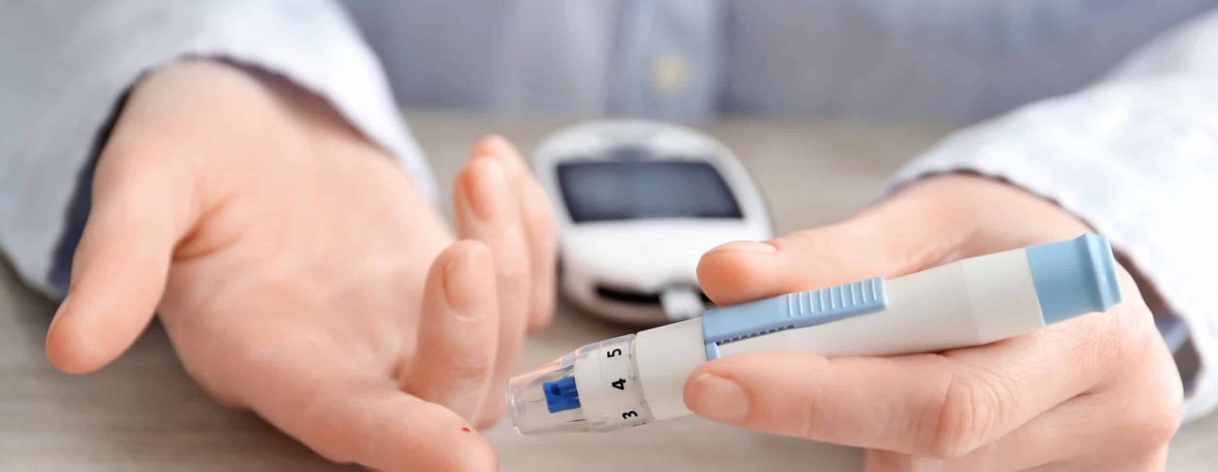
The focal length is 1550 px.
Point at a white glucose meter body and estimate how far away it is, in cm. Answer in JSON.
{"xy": [643, 215], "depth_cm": 41.2}
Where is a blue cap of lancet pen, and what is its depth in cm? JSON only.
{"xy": [1074, 277], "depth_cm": 25.6}
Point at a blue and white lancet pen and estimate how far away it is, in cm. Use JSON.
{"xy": [819, 331], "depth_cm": 27.2}
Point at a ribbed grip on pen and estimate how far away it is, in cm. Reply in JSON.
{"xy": [792, 311], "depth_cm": 27.5}
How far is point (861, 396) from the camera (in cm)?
27.0
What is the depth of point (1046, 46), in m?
0.534
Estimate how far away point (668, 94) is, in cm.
53.9
